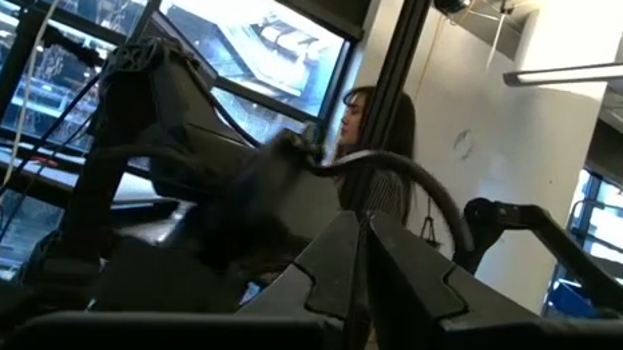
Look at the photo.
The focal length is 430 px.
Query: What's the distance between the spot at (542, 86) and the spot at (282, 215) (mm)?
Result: Around 3463 millimeters, point to point.
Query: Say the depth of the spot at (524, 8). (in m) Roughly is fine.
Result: 3.36 meters or so.
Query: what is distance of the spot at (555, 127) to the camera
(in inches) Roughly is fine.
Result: I'd estimate 122 inches.
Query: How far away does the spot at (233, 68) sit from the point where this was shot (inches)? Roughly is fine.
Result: It's 132 inches away.
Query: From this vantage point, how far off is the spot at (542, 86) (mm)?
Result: Its depth is about 3167 millimeters.
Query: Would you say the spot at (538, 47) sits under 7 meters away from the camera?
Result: Yep
